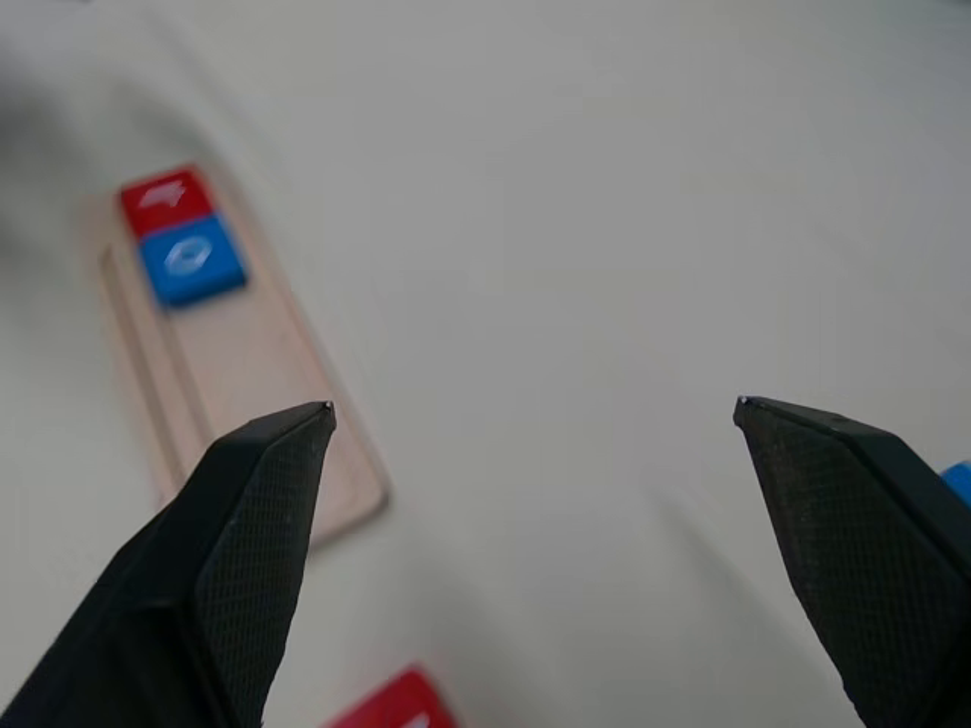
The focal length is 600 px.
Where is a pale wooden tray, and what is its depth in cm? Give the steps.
Position in the image: (214, 364)
Opposite edges: (134, 409), (304, 322)
Size in the image = √((304 − 134)² + (409 − 322)²) = 191 px
Real size ≈ 6.2 cm
Depth = focal length × real size ÷ size in the image = 600 × 6.2 ÷ 191 = 19.5 cm
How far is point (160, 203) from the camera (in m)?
0.23
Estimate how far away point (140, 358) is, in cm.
20.6
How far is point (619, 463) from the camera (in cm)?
19.1
